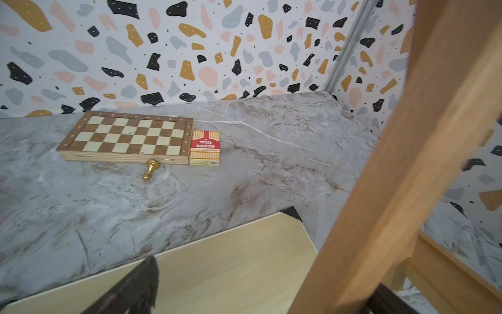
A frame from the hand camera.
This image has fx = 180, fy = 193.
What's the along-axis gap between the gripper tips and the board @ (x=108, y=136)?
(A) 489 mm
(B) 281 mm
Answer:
B
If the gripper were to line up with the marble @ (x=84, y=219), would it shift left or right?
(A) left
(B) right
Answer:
A
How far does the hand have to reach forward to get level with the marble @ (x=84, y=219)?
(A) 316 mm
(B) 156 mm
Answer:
B
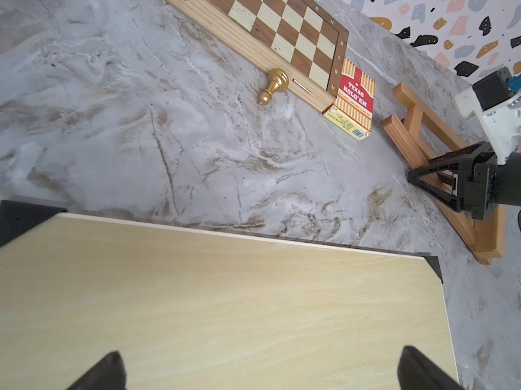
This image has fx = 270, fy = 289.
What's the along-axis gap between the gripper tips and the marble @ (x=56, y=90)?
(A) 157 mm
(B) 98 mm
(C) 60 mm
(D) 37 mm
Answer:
A
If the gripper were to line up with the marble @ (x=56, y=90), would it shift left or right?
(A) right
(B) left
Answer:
B
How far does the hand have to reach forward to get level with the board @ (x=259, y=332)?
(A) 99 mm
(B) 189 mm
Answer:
A
